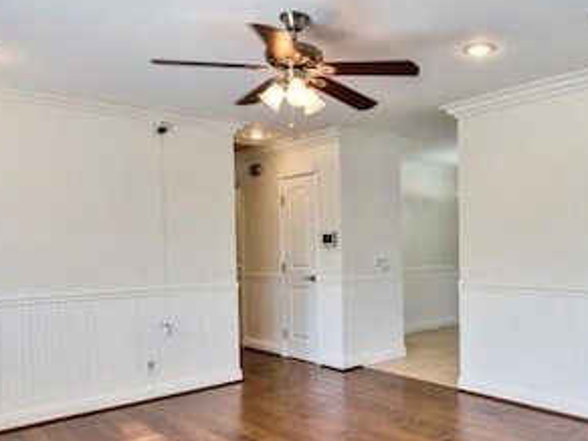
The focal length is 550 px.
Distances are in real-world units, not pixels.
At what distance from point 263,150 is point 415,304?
10.4 feet

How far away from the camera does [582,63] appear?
3375 millimetres

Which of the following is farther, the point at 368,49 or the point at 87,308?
the point at 87,308

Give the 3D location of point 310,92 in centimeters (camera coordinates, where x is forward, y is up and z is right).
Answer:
(288, 65, 11)

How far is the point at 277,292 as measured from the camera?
6674 millimetres

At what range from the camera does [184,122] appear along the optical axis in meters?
5.42

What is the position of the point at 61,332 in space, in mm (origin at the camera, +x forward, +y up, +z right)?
(4845, -905, -1747)

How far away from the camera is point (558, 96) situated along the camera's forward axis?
3800 mm

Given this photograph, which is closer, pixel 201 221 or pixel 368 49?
pixel 368 49

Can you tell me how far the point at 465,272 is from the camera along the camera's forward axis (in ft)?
15.0

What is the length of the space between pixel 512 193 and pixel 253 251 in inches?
147

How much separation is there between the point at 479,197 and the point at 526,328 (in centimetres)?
117

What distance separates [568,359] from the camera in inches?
146

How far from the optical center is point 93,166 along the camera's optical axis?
5.04 metres

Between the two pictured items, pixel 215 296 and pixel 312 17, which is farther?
pixel 215 296

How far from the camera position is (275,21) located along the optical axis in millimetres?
3009

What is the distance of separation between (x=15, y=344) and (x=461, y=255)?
11.7 feet

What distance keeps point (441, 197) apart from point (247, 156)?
3106mm

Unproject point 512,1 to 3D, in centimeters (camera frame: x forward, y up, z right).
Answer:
(258, 109, 109)

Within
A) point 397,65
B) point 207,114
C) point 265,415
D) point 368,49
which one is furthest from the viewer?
point 207,114

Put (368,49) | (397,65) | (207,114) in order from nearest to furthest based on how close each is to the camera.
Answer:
(397,65) → (368,49) → (207,114)

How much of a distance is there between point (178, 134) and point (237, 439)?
2822 mm

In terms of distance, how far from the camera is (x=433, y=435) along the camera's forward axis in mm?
3566
